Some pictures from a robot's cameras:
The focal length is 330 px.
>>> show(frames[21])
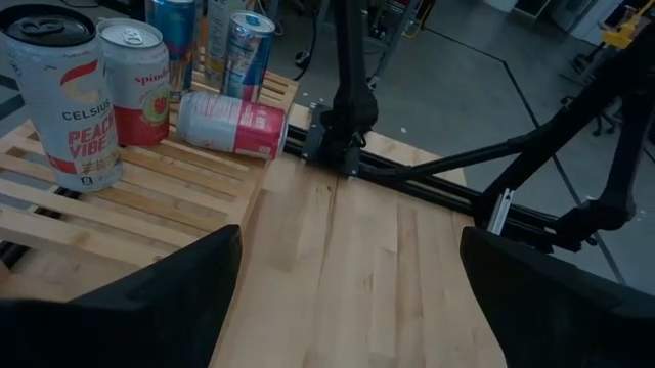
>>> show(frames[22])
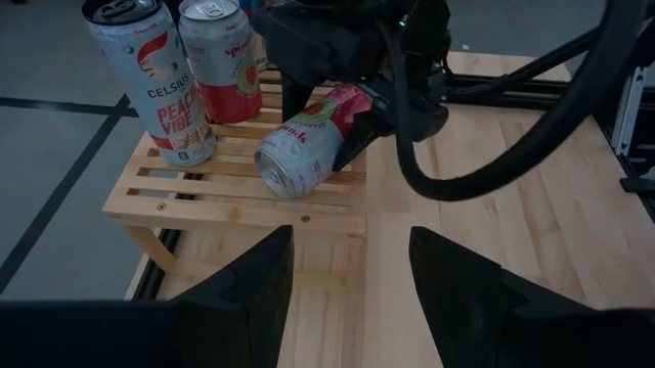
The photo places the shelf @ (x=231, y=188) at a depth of 329 mm.
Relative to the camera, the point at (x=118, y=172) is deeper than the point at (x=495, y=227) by 1135 mm.
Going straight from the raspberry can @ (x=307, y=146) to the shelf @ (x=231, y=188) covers 93 mm.
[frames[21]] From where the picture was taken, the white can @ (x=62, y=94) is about 243 mm away.
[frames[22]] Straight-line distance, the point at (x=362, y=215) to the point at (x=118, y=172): 1710 mm.
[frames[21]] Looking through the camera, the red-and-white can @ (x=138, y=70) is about 313 mm away.
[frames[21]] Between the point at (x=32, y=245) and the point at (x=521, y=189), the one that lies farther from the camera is the point at (x=521, y=189).
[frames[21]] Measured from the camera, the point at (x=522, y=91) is 3972 mm away.
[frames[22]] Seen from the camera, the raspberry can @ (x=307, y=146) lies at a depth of 295 mm.
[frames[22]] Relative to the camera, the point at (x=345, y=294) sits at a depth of 438 mm.
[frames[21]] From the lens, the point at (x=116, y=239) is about 300 mm away.
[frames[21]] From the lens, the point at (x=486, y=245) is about 93 mm away.
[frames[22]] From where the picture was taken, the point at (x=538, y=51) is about 2303 mm away.
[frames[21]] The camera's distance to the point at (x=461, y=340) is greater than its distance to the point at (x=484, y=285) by 450 mm.
